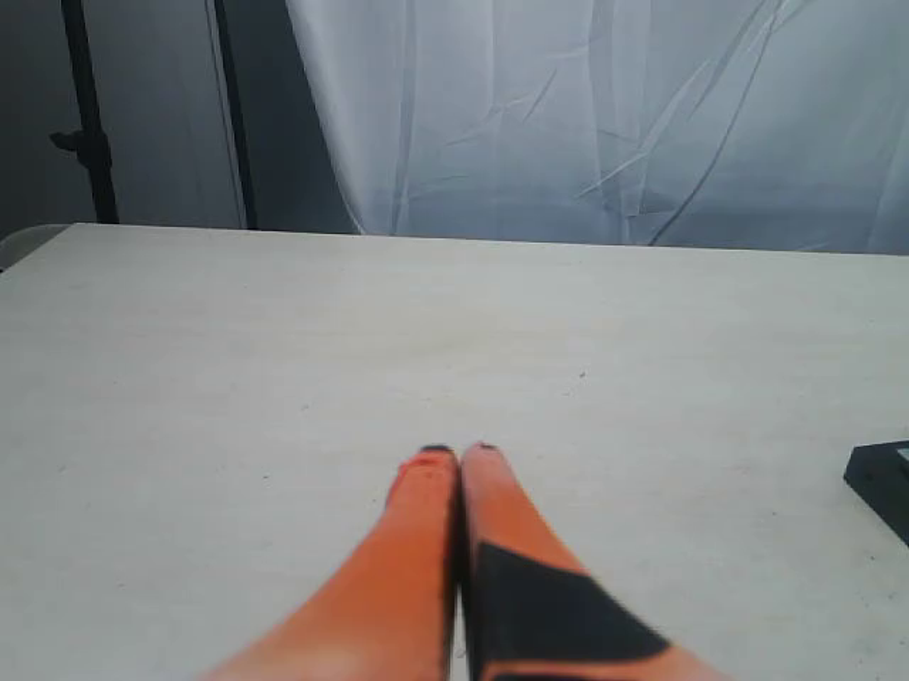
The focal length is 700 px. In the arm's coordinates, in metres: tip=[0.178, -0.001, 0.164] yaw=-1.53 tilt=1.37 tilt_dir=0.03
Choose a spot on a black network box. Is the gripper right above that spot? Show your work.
Black network box: at (884, 481)
Where the gripper would land: below the image
Offset right in the image ≈ 0.237 m
Offset up in the image ≈ 0.185 m
Image right, in the arm's axes = (cos(yaw), sin(yaw)) = (cos(-1.53), sin(-1.53)) = (0.041, -0.999)
Image up, in the arm's axes = (-sin(yaw), cos(yaw)) = (0.999, 0.041)
Move = offset right * image right + offset up * image up = 0.237 * (0.041, -0.999) + 0.185 * (0.999, 0.041) = (0.195, -0.229) m
Target = tip + move = (0.178, -0.001) + (0.195, -0.229) = (0.373, -0.230) m
Length of the move = sqrt(0.195^2 + (-0.229)^2) = 0.301 m
Lined up (within 0.02 m)? 0.301 >= 0.02, so no
